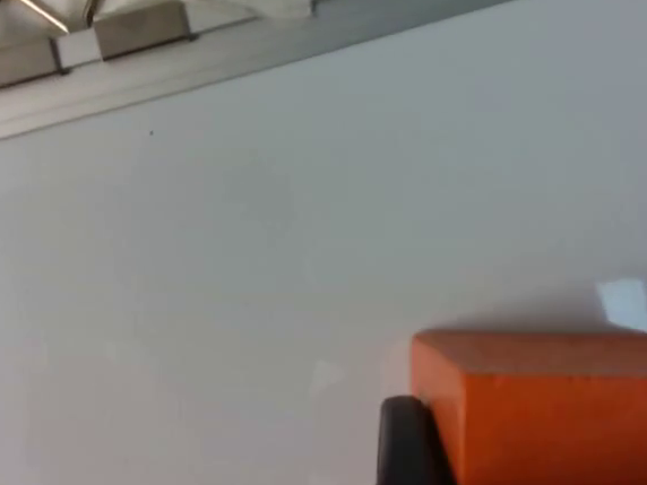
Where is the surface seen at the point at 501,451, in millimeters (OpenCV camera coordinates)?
(23, 28, 92)

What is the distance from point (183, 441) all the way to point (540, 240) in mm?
87

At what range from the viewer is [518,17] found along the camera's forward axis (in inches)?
5.90

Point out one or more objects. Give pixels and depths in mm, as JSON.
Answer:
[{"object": "orange cube", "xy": [555, 421], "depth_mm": 91}]

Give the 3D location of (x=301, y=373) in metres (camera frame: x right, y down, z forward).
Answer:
(-0.005, 0.028, 0.148)

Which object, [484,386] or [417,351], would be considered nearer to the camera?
[484,386]

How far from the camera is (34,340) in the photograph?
148 millimetres

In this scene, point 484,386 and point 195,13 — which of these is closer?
point 484,386

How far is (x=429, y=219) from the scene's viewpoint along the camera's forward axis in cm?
14.8

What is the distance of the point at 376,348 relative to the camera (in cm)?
14.8

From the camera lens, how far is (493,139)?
0.149 meters

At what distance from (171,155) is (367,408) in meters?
0.068

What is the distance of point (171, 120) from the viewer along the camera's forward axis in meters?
0.149

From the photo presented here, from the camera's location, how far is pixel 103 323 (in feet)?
0.486

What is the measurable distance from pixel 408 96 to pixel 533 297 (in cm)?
5.0

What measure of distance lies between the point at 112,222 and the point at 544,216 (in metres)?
0.092

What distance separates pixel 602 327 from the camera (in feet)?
0.483
